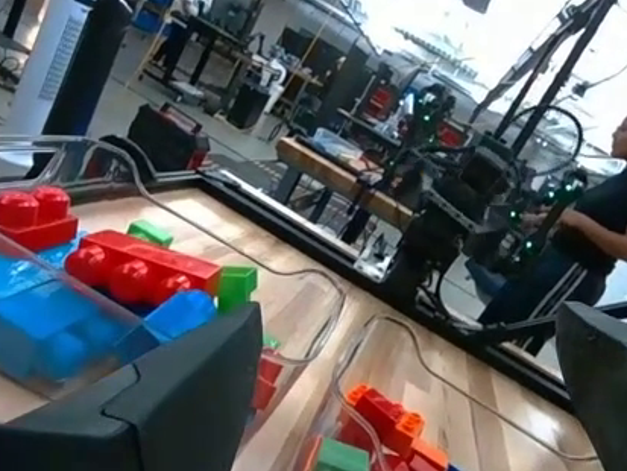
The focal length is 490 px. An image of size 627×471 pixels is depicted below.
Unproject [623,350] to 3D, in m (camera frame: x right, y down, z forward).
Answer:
(0.052, 0.019, 0.077)

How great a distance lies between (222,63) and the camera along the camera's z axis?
5.454 m

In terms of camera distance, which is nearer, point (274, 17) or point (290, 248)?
point (290, 248)

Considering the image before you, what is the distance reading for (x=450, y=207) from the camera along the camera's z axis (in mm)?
589

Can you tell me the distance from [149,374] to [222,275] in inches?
13.16

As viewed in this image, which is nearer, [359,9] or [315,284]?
[315,284]

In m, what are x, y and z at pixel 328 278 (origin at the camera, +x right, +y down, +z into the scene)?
(0.025, 0.065, 0.738)

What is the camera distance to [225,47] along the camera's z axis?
541.9cm

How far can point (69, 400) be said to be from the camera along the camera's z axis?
0.067 m

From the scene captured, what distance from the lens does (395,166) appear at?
0.609m

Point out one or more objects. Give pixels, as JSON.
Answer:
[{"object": "person", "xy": [609, 252]}]

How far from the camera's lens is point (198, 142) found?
3.358 m

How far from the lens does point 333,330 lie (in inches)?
23.08

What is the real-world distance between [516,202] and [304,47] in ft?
16.701

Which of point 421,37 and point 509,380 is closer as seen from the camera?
point 509,380

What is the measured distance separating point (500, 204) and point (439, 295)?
8.49 inches

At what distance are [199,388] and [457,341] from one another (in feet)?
2.395

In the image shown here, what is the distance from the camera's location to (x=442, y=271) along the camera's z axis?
74.4cm
